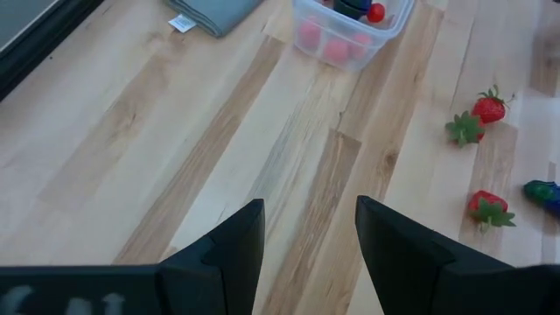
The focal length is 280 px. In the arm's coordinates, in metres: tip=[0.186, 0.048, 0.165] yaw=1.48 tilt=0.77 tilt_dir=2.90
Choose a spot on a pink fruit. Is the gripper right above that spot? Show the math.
Pink fruit: at (337, 49)
Where the gripper would land: (268, 253)
Error right in the picture ≈ 0.070 m
Error up in the picture ≈ 0.214 m
Picture right, in the arm's axes = (cos(yaw), sin(yaw)) = (cos(1.48), sin(1.48)) = (0.091, 0.996)
Picture up, in the arm's axes = (-sin(yaw), cos(yaw)) = (-0.996, 0.091)
Move = error right × picture right + error up × picture up = 0.070 × (0.091, 0.996) + 0.214 × (-0.996, 0.091) = (-0.207, 0.089) m
New position = tip + move = (0.186, 0.048) + (-0.207, 0.089) = (-0.021, 0.137) m
Length of the move = √((-0.207)² + 0.089²) = 0.225 m
Lined up (within 0.02 m)? 0.225 ≥ 0.02, so no
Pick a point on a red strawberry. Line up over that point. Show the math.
Red strawberry: at (486, 206)
Where the gripper would land: (268, 253)
Error right in the picture ≈ 0.219 m
Error up in the picture ≈ 0.043 m
Picture right, in the arm's axes = (cos(yaw), sin(yaw)) = (cos(1.48), sin(1.48)) = (0.091, 0.996)
Picture up, in the arm's axes = (-sin(yaw), cos(yaw)) = (-0.996, 0.091)
Move = error right × picture right + error up × picture up = 0.219 × (0.091, 0.996) + 0.043 × (-0.996, 0.091) = (-0.023, 0.222) m
New position = tip + move = (0.186, 0.048) + (-0.023, 0.222) = (0.163, 0.270) m
Length of the move = √((-0.023)² + 0.222²) = 0.223 m
Lined up already (within 0.02 m)? 0.223 ≥ 0.02, so no
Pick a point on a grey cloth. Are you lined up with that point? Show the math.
Grey cloth: at (216, 14)
Where the gripper would land: (268, 253)
Error right in the picture ≈ -0.070 m
Error up in the picture ≈ 0.270 m
Picture right, in the arm's axes = (cos(yaw), sin(yaw)) = (cos(1.48), sin(1.48)) = (0.091, 0.996)
Picture up, in the arm's axes = (-sin(yaw), cos(yaw)) = (-0.996, 0.091)
Move = error right × picture right + error up × picture up = -0.070 × (0.091, 0.996) + 0.270 × (-0.996, 0.091) = (-0.275, -0.045) m
New position = tip + move = (0.186, 0.048) + (-0.275, -0.045) = (-0.089, 0.003) m
Length of the move = √((-0.275)² + (-0.045)²) = 0.279 m
Lined up (within 0.02 m)? 0.279 ≥ 0.02, so no
